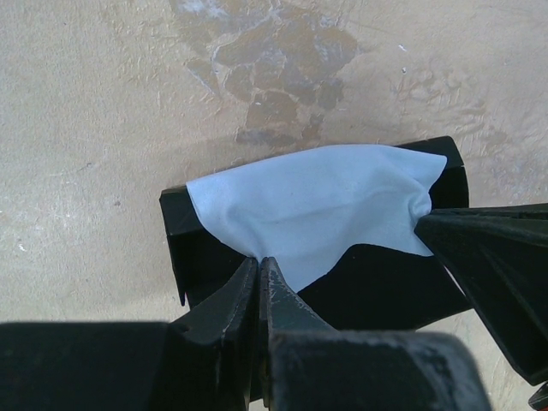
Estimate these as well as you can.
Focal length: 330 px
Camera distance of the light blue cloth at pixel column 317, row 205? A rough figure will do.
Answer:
About 16 cm
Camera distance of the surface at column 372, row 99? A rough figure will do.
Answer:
About 20 cm
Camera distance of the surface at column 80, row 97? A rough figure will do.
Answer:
About 16 cm
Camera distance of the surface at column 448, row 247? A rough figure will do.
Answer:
About 16 cm
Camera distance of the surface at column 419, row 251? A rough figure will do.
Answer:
About 18 cm
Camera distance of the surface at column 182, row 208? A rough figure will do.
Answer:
About 14 cm
